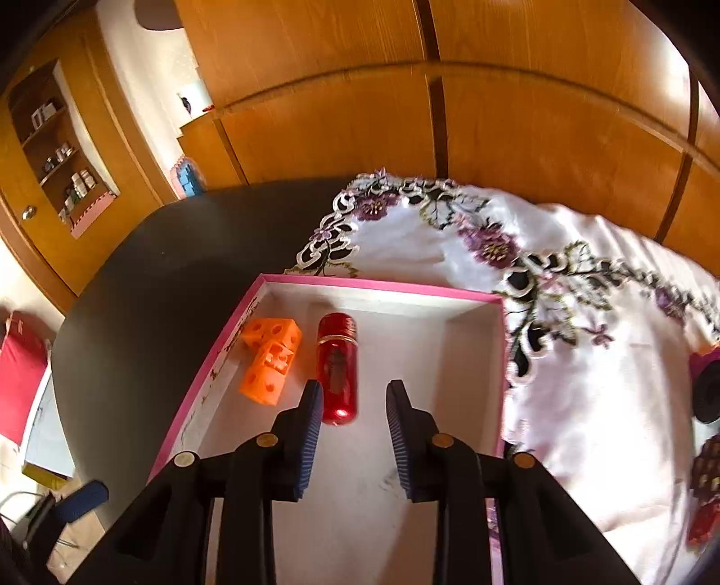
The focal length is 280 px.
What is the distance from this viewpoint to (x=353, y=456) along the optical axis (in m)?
0.145

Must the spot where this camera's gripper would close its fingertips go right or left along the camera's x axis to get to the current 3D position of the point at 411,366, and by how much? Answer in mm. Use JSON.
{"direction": "right", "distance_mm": 36}

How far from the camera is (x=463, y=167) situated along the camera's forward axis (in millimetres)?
318

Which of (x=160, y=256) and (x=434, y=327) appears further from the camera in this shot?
(x=160, y=256)

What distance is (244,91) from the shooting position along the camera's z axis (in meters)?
0.315

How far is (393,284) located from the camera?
0.600 ft

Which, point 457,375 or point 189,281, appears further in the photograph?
point 189,281

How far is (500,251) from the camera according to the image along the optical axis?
0.219 meters

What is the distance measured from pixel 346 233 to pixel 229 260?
0.146 metres

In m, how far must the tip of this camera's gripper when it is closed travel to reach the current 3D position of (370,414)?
0.039

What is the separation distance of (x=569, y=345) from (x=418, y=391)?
0.391 feet

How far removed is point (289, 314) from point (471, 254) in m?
0.163

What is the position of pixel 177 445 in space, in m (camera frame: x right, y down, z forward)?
(-0.122, 0.091, 0.147)

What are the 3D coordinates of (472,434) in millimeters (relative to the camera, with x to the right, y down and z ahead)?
(67, 68, 136)

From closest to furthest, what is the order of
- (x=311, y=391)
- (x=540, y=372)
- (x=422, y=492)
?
(x=422, y=492)
(x=311, y=391)
(x=540, y=372)

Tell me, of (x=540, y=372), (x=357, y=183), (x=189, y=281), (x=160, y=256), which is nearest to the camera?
(x=540, y=372)

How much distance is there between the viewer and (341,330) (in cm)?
17.3

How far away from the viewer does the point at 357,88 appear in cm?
27.7

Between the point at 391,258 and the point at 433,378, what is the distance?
0.384 feet

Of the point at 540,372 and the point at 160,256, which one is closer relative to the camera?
the point at 540,372

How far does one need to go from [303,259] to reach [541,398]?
0.236 meters

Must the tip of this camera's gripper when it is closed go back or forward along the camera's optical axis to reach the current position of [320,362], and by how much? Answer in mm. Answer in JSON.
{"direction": "forward", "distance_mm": 34}

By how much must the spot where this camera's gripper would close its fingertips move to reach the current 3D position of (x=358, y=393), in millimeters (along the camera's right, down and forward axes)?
(2, 13, 40)

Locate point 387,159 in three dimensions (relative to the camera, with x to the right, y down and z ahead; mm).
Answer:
(49, -226, 358)

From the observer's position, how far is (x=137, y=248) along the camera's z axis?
45.5cm

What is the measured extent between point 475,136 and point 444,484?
371mm

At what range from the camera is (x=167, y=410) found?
0.638 ft
